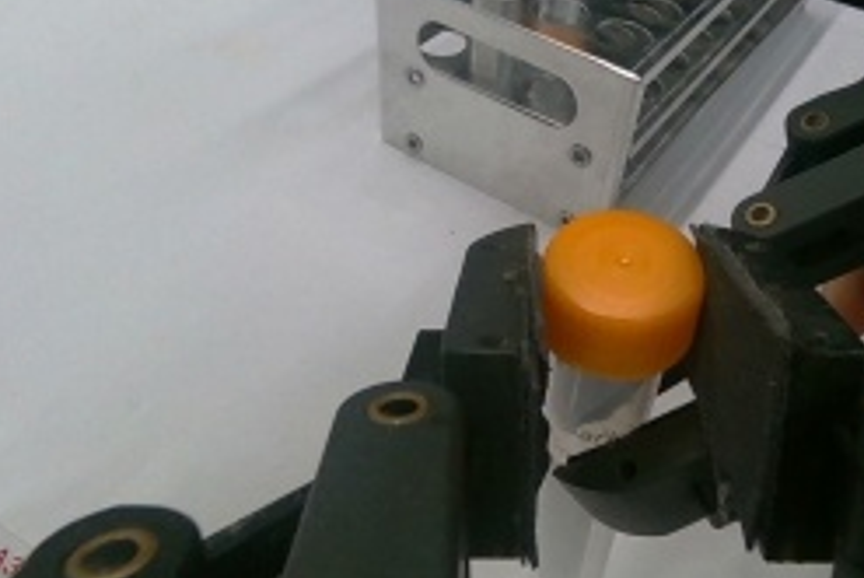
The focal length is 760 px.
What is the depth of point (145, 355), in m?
0.228
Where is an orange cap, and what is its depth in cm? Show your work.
Location: (624, 267)
Edges: (622, 211), (622, 376)
Size in the image = 376 − 211 = 165 px
Physical size ≈ 2.3 cm
Distance = focal length × physical size / size in the image = 760 × 2.3 / 165 = 10.6 cm
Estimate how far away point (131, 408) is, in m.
0.216
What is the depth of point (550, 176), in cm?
27.1
